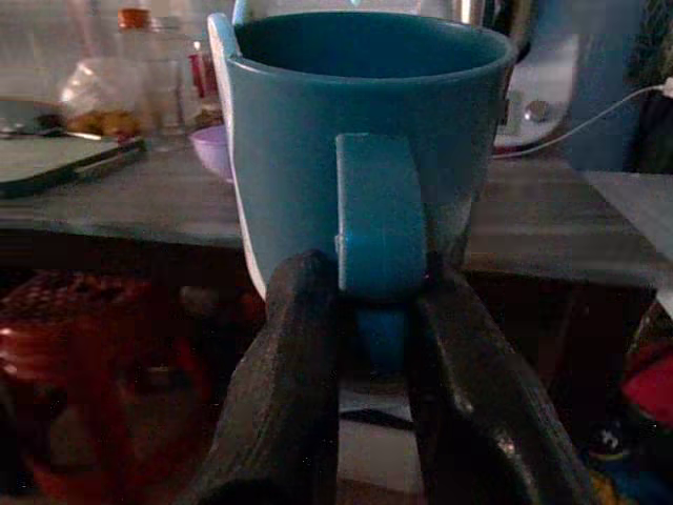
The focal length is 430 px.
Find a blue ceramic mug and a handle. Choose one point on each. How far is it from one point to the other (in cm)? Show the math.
Blue ceramic mug: at (363, 126), depth ≈ 8.2 cm
Handle: at (381, 216), depth ≈ 7.2 cm
Difference across the image ≈ 1.8 cm
Depth difference = 8.2 − 7.2 = 1.0 cm
Total distance = √(difference across the image² + depth difference²) = √(1.8² + 1.0²) = 2.1 cm
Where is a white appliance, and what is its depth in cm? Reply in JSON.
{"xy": [542, 88], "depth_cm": 65.3}
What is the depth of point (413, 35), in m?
0.138
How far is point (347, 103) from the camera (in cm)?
7.9
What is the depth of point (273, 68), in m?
0.083
